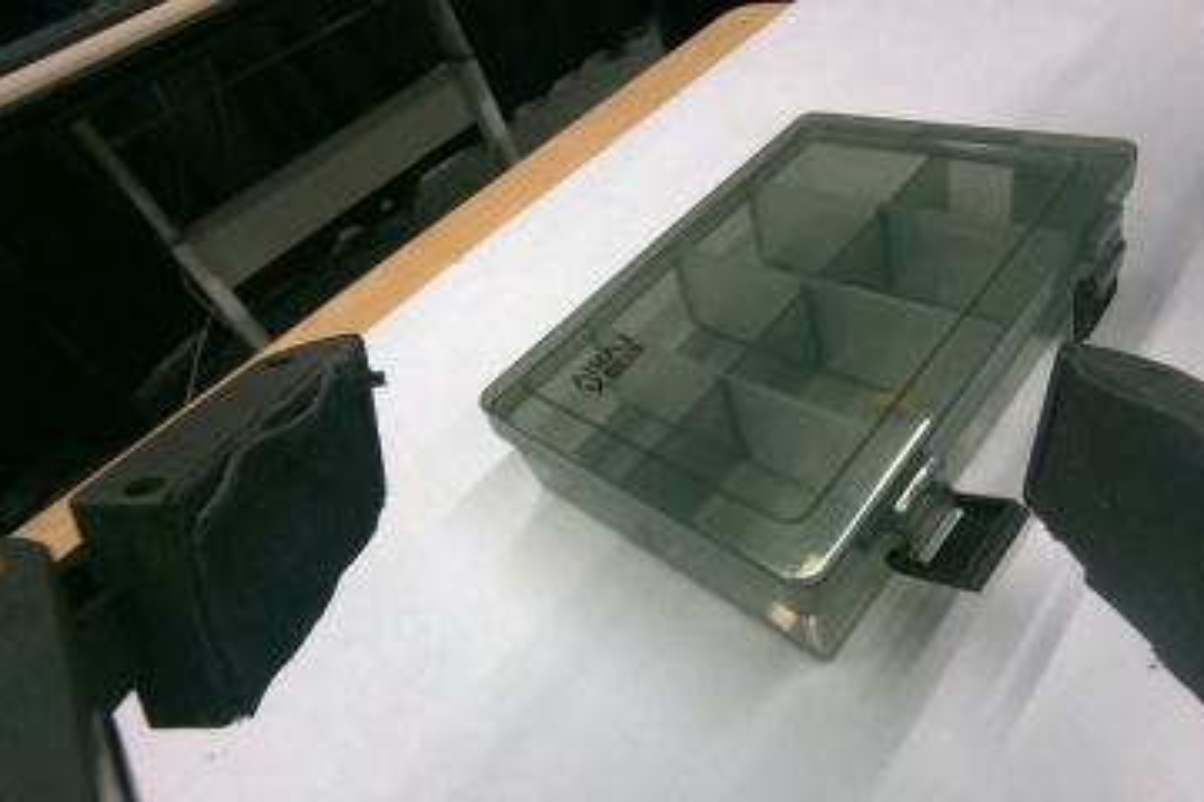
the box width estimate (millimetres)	207
